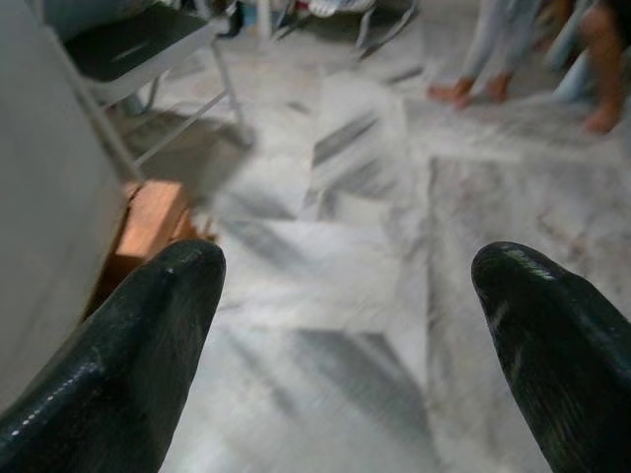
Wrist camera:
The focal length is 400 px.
Find which of pixel <380, 196> and pixel <419, 333> lies farther from the camera.
Answer:
pixel <380, 196>
Distance of pixel <499, 217> from the lens? Give it in m.
Answer:
1.116 m
Can you measure pixel <380, 196> to pixel <419, 333>? Give it in m.
Answer:
0.423 m
What is the direct line distance between pixel <584, 259> and pixel <499, 217>? Give it in m.
Answer:
0.228 m
What's the distance to pixel <447, 363> from the camera position? Give it in m.
Answer:
0.857 m
